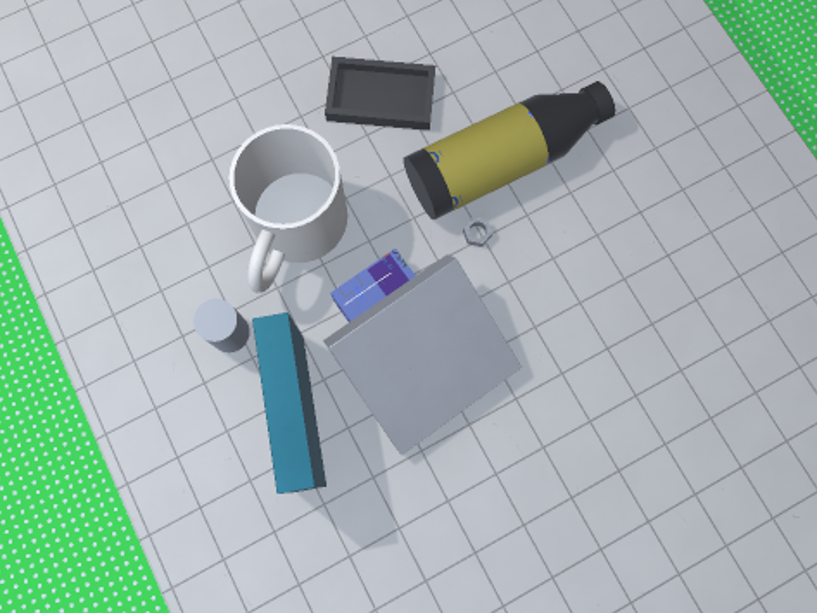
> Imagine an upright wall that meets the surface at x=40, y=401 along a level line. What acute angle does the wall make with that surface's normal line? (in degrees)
0°
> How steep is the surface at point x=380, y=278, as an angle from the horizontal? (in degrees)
0°
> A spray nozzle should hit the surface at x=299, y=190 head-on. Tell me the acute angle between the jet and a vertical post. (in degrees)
0°
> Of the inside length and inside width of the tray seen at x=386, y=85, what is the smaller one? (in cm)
4 centimeters
